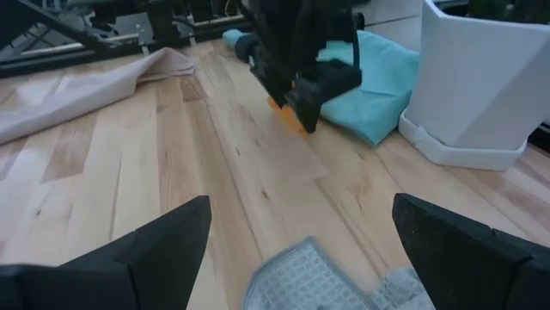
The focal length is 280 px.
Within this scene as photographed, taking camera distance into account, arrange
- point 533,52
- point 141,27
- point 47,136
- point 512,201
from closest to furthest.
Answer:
point 533,52
point 512,201
point 47,136
point 141,27

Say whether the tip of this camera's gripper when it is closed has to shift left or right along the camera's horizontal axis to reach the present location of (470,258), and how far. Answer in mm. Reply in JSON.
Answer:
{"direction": "right", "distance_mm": 38}

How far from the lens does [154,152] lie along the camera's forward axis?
0.347m

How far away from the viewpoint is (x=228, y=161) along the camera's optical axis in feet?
1.068

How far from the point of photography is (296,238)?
240 millimetres

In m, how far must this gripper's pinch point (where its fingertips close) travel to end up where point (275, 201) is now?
0.167

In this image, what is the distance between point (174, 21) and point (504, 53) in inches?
25.40

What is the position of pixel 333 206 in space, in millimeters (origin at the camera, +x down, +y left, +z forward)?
(47, -54, 264)

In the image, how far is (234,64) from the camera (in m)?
0.551

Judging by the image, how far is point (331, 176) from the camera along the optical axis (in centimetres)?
29.4

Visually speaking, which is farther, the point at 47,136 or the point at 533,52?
the point at 47,136

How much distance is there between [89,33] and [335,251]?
26.72 inches

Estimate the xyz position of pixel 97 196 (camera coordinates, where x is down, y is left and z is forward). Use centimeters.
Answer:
(4.3, 19.1, 29.6)

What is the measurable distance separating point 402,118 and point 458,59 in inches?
3.70

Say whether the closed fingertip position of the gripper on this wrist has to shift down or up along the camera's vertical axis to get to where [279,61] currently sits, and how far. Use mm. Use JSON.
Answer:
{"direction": "up", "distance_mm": 114}

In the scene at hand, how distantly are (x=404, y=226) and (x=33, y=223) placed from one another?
0.337 m

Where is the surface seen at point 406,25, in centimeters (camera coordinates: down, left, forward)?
(-162.8, -163.0, 343.6)

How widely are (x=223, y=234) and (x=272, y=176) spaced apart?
0.084 meters

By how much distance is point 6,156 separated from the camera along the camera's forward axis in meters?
0.364

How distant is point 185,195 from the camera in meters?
0.289

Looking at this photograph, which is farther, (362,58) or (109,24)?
(109,24)

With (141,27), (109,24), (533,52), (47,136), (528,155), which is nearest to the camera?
(533,52)

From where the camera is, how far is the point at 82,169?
33.3cm

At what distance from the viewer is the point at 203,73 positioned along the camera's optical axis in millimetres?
524

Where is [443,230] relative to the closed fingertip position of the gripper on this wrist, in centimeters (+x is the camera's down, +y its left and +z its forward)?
(0.2, -3.7, -3.1)

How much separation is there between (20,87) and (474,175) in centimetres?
76.0

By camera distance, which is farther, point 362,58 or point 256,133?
point 362,58
